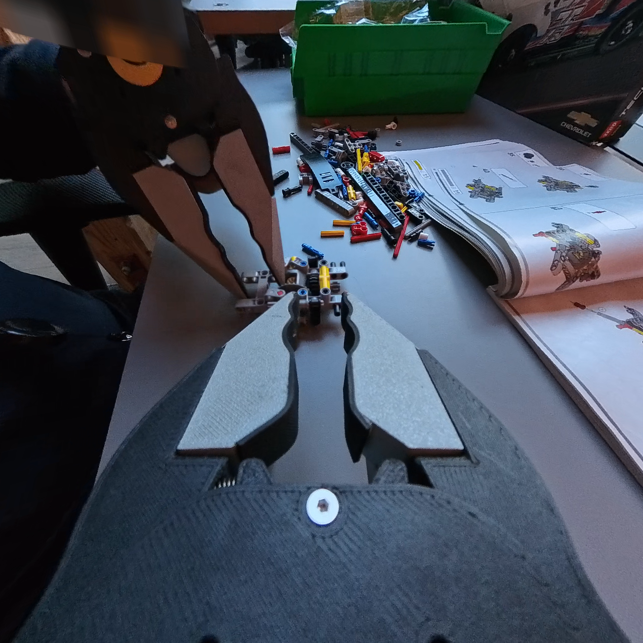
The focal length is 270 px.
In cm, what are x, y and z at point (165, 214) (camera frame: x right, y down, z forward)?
(-9.6, -6.6, 16.7)

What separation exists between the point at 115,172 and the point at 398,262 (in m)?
0.213

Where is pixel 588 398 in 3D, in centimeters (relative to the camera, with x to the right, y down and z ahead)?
(16.8, 4.8, 16.9)

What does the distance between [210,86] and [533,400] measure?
0.882 ft

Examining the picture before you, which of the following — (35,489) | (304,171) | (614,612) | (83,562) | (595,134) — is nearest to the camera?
(83,562)

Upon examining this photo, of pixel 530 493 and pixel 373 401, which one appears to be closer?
pixel 530 493

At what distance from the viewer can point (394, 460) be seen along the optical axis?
0.198 ft

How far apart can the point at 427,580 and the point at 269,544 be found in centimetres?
2.5

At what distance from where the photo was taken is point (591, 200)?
0.811 ft

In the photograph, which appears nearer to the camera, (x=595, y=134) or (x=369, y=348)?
(x=369, y=348)

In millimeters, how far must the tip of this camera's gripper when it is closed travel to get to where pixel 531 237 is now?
178

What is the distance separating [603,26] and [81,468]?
0.714 m

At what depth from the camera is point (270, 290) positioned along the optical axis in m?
0.201

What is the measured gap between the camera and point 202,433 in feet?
0.219

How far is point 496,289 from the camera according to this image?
220mm

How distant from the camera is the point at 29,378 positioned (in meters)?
0.179

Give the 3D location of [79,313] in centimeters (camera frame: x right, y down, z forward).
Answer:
(-21.3, -0.7, 23.7)

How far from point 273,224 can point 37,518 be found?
236mm

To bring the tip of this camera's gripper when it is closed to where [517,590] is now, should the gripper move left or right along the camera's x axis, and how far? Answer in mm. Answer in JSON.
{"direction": "right", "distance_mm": 30}

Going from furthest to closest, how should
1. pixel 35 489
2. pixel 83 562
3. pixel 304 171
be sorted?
pixel 304 171
pixel 35 489
pixel 83 562

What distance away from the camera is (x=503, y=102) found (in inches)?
18.20

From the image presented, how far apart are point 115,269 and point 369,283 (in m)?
1.113

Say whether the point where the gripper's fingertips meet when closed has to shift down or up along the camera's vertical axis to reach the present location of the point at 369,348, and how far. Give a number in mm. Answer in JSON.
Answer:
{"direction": "down", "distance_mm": 24}

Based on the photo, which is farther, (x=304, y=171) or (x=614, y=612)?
(x=304, y=171)

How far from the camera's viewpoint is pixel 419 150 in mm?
373

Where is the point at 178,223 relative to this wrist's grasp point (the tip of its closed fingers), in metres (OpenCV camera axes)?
(-0.090, -0.048, 0.017)

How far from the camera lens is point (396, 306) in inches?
8.64
